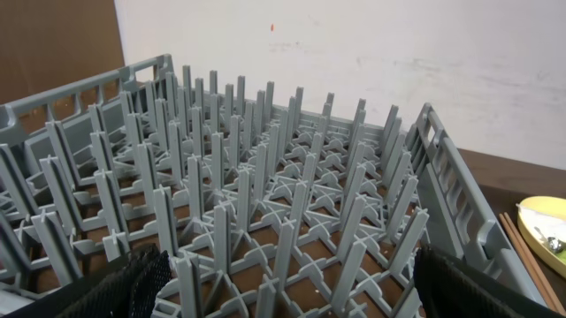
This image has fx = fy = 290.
Prompt: Compare the spot at (252,155) with the spot at (494,296): which one is closer to the camera?
Response: The spot at (494,296).

Prompt: Compare the spot at (539,268) with the spot at (340,152): which one is closer to the camera?
Response: The spot at (539,268).

Prompt: Compare the spot at (332,291) with the spot at (391,272): which one is closer to the camera?
Response: The spot at (332,291).

Prompt: how about the spot at (182,133), is it farther than 110 centimeters from the camera
Write 1 for yes and 0 for no.
Response: 0

Prompt: Distance from the spot at (494,296) to the spot at (539,268) (centimetres)?
Response: 35.8 centimeters.

Prompt: What is the Euclidean distance between the spot at (332,291) and the spot at (252,155) (centimetres)?
Response: 24.3 centimeters.

